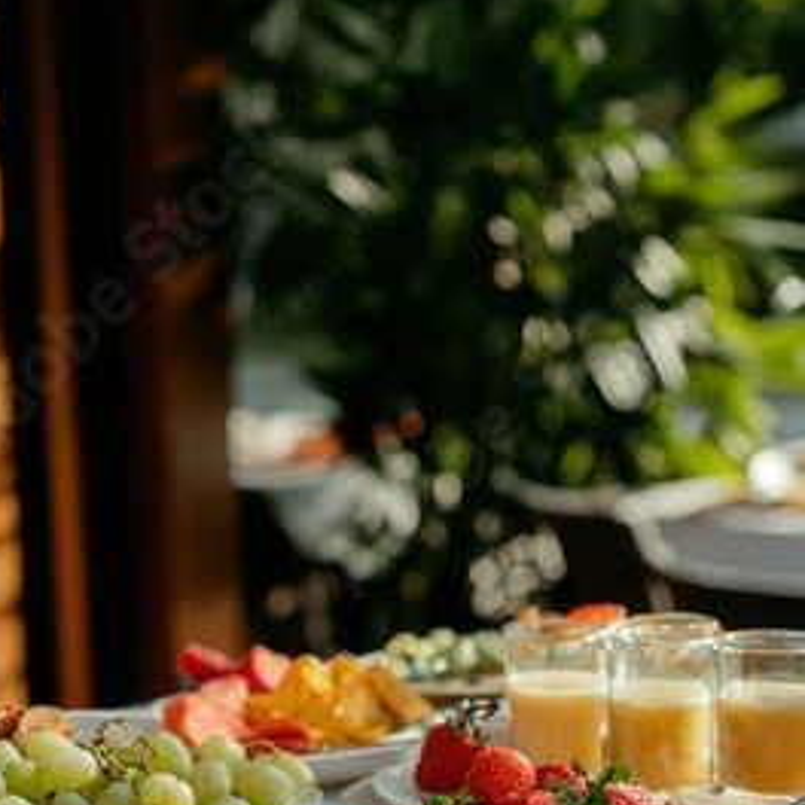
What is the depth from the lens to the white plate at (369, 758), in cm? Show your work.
Edges: (303, 762), (423, 731)
Physical size parallel to the image plane ≈ 11.7 cm
Size in the image = √((423 - 303)² + (762 - 731)²) = 124 px
Focal length ≈ 2140 px
Distance = focal length × physical size / size in the image = 2140 × 11.7 / 124 = 201.9 cm
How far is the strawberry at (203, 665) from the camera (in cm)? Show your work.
Edges: (180, 651), (237, 672)
Physical size parallel to the image plane ≈ 6.5 cm
Size in the image = √((237 - 180)² + (672 - 651)²) = 61 px
Distance = focal length × physical size / size in the image = 2140 × 6.5 / 61 = 228.0 cm
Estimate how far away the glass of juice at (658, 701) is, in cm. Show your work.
Edges: (668, 612), (658, 791)
Physical size parallel to the image plane ≈ 16.2 cm
Size in the image = √((668 - 658)² + (791 - 612)²) = 179 px
Distance = focal length × physical size / size in the image = 2140 × 16.2 / 179 = 193.7 cm
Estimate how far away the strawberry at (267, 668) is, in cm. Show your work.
Edges: (275, 651), (253, 691)
Physical size parallel to the image plane ≈ 4.7 cm
Size in the image = √((275 - 253)² + (691 - 651)²) = 46 px
Distance = focal length × physical size / size in the image = 2140 × 4.7 / 46 = 218.7 cm
